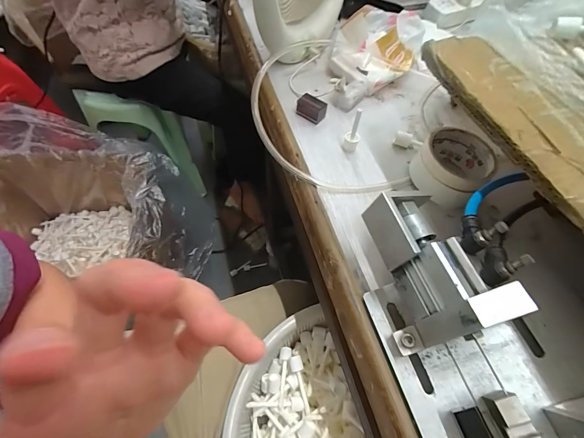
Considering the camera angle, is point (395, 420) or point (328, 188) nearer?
point (395, 420)

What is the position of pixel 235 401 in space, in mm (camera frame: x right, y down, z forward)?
(-74, 242, 404)

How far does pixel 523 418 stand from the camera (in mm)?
205

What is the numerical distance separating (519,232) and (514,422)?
224 mm

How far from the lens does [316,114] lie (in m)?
0.431

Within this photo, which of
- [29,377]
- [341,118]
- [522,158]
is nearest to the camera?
[29,377]

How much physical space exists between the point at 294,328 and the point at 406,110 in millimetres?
373

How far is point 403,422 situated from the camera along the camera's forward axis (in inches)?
9.89

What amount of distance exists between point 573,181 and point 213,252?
1.017m

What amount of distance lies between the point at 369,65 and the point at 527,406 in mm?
448

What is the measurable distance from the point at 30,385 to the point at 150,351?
0.129ft

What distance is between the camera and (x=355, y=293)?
306 millimetres

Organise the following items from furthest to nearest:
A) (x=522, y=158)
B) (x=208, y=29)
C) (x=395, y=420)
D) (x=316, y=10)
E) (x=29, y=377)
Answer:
(x=208, y=29) → (x=316, y=10) → (x=395, y=420) → (x=522, y=158) → (x=29, y=377)

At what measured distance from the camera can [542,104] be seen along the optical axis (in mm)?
259

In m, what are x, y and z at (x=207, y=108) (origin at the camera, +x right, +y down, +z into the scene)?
(-0.219, -0.286, 0.790)

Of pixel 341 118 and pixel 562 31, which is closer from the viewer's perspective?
pixel 562 31

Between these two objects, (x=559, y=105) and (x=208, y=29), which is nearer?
(x=559, y=105)

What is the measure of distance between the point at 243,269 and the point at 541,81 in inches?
37.19

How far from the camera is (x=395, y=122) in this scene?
17.78 inches

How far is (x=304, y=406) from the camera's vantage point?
42.8 cm

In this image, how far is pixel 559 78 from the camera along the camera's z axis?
0.266 metres

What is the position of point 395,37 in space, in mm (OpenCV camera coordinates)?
(156, -274, 459)

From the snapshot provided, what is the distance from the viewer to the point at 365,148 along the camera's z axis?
41.8 cm
